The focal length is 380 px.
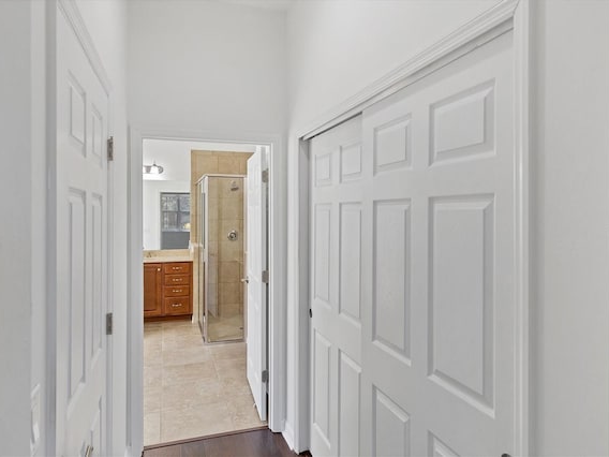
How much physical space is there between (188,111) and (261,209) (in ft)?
2.78

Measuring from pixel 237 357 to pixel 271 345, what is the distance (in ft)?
5.40

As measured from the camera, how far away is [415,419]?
1.30m

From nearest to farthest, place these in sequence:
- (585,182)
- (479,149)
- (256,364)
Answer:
(585,182), (479,149), (256,364)

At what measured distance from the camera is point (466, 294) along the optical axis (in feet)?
3.58

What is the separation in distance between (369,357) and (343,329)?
336mm

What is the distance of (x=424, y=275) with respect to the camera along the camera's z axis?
1.26 m

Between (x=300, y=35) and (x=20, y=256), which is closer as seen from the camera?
(x=20, y=256)

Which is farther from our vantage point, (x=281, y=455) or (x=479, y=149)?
(x=281, y=455)

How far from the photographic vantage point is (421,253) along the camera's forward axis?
50.2 inches

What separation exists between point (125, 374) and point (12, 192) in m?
1.90

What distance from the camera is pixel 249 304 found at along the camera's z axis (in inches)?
136

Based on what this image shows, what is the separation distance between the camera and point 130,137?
7.63 ft

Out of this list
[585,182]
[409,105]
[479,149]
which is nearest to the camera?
[585,182]

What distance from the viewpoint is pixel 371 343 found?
1581 mm

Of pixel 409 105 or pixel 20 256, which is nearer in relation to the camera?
pixel 20 256

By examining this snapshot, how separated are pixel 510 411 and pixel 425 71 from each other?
1.01 m

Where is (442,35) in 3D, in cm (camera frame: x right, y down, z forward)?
(41, -57, 112)

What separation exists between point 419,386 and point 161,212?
17.4 ft

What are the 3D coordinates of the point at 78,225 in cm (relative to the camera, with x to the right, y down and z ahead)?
(-70, -1, 118)

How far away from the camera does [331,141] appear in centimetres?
207

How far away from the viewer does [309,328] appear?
2.41 metres

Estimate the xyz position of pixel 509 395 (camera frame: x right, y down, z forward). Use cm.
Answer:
(51, 41, 94)
